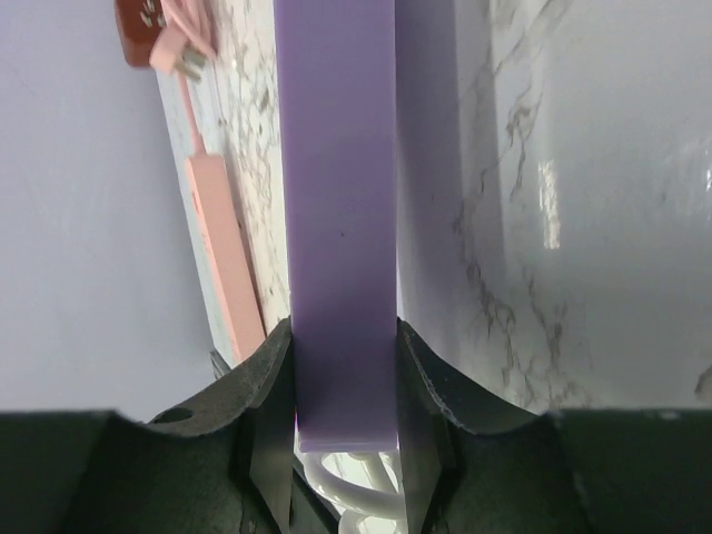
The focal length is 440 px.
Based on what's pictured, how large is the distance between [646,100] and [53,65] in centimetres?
79.4

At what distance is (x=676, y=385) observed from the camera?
0.092 m

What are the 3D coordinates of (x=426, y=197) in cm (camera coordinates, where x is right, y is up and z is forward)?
(2.5, 2.5, 15.3)

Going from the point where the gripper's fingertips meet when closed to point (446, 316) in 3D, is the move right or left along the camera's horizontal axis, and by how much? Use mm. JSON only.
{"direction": "right", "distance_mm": 35}

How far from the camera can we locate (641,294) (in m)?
0.095

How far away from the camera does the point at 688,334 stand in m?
0.088

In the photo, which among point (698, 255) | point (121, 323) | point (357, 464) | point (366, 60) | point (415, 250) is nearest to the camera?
point (698, 255)

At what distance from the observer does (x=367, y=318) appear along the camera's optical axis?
0.124 m

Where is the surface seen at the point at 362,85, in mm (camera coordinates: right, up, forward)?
(2, 47, 112)

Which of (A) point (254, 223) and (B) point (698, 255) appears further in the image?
(A) point (254, 223)

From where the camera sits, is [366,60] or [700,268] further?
[366,60]

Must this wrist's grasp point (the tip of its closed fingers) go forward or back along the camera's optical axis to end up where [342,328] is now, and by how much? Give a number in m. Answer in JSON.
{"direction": "back", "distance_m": 0.025}

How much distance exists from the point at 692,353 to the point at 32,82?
817 mm

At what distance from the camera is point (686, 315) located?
0.088 m

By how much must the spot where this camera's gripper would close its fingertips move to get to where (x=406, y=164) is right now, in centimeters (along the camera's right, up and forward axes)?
(2.1, 5.9, 1.0)

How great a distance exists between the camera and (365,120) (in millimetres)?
114

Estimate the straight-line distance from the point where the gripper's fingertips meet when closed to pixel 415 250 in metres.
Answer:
0.041

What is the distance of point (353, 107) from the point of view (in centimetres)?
11.3

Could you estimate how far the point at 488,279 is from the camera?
5.32 inches

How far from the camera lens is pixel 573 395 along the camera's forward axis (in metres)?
0.116

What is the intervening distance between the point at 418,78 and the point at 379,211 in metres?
0.055

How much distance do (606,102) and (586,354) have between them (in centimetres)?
6.0

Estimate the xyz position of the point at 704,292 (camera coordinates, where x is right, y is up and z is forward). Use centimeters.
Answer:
(6.8, -0.5, 8.4)

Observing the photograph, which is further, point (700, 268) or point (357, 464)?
point (357, 464)

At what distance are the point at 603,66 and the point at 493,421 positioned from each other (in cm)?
7.8

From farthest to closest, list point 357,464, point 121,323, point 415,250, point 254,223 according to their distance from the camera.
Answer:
point 121,323
point 254,223
point 357,464
point 415,250

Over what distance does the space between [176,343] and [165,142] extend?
346mm
